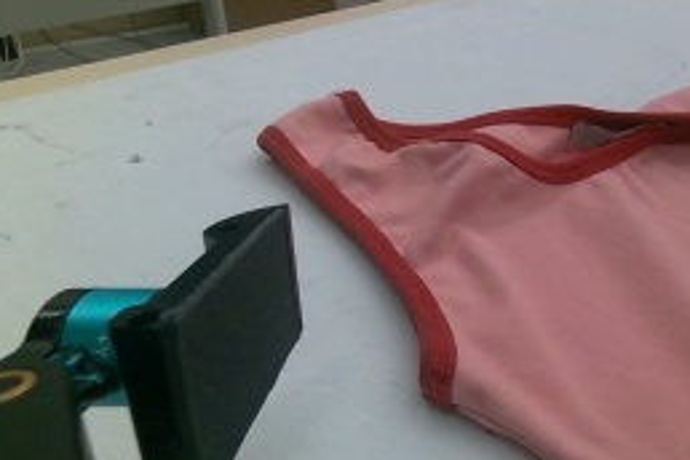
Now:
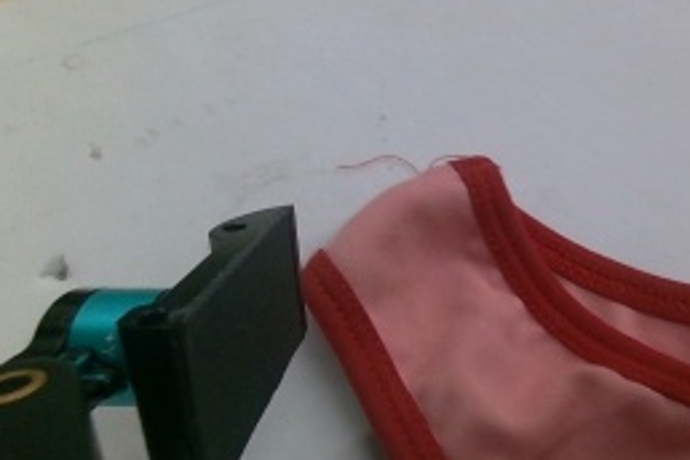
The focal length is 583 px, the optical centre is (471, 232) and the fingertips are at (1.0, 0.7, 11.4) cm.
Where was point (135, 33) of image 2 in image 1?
[163, 85]
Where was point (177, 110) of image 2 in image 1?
[190, 107]
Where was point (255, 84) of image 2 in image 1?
[231, 96]
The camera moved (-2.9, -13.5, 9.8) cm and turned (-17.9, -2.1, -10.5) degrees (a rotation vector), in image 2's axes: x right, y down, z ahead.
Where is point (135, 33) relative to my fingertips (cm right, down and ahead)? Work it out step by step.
In image 1: (163, 85)
Lens distortion: small
Without the rotation = (163, 85) rotated by (17.9, 2.1, 10.5) degrees = (198, -191)
Shift in y = -191 - 33 = -224 px
Pixels from centre = -191 - 232 = -423 px
Depth = (focal length * move down - pixels from centre * move ahead) / shift = (583 * (-13.5) - (-423) * 9.8) / (-224) = (-7870.5 - (-4145.4)) / (-224) = -3725.1 / (-224) = 16.6 cm
Right of the camera = (x - centre x) * depth / focal length = (135 - 471) * 16.6 / 583 = -9.6 cm
Down from the camera = (y - centre y) * depth / focal length = (33 - 232) * 16.6 / 583 = -5.7 cm
Offset = (right, down, depth) - fingertips = (-9.6, -5.7, 16.6) - (1.0, 0.7, 11.4) = (-10.6, -6.4, 5.2) cm
If I closed now, would that point be between the fingertips? no
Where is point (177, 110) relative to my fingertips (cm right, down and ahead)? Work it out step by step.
In image 1: (190, 107)
Lens distortion: small
Without the rotation = (190, 107) rotated by (17.9, 2.1, 10.5) degrees = (227, -156)
Shift in y = -156 - 110 = -266 px
Pixels from centre = -156 - 232 = -388 px
Depth = (focal length * move down - pixels from centre * move ahead) / shift = (583 * (-13.5) - (-388) * 9.8) / (-266) = (-7870.5 - (-3802.4)) / (-266) = -4068.1 / (-266) = 15.3 cm
Right of the camera = (x - centre x) * depth / focal length = (177 - 471) * 15.3 / 583 = -7.7 cm
Down from the camera = (y - centre y) * depth / focal length = (110 - 232) * 15.3 / 583 = -3.2 cm
Offset = (right, down, depth) - fingertips = (-7.7, -3.2, 15.3) - (1.0, 0.7, 11.4) = (-8.7, -3.9, 3.9) cm
If I closed now, would that point be between the fingertips? no
